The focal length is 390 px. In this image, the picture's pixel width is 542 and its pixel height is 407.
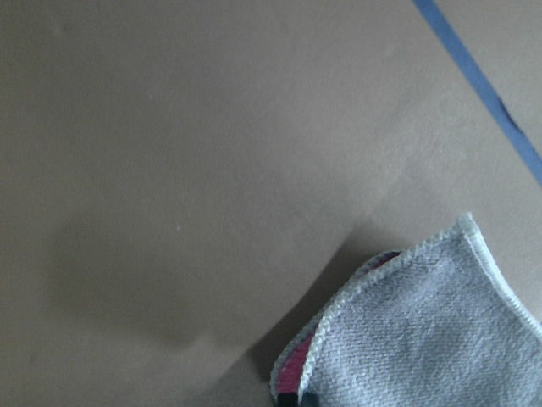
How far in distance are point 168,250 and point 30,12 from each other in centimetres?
10.5

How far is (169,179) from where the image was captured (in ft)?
0.539

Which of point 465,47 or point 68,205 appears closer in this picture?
point 68,205

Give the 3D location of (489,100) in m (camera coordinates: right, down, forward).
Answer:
(0.115, -0.055, 0.207)

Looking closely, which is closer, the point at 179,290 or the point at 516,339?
the point at 179,290

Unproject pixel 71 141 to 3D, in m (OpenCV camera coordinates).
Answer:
(-0.078, -0.025, 0.154)

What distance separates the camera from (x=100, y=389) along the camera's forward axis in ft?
0.521

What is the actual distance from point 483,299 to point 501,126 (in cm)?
9.2

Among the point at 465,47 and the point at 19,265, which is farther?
the point at 465,47

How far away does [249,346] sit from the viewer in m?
0.175

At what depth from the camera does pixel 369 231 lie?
190 millimetres

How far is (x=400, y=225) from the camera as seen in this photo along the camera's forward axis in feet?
0.637

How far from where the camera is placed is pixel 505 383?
0.191 metres

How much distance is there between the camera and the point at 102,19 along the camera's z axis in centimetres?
15.6

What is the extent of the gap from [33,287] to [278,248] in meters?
0.099

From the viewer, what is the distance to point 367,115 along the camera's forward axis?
188 millimetres

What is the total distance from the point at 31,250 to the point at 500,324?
0.212m

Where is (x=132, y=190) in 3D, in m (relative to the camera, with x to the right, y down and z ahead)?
(-0.056, -0.006, 0.160)

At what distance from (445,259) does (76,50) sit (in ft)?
0.590

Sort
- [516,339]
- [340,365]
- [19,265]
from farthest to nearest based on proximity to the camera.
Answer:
1. [516,339]
2. [340,365]
3. [19,265]

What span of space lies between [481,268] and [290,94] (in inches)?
4.76

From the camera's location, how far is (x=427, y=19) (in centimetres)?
19.6

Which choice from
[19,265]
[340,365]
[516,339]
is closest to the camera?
[19,265]
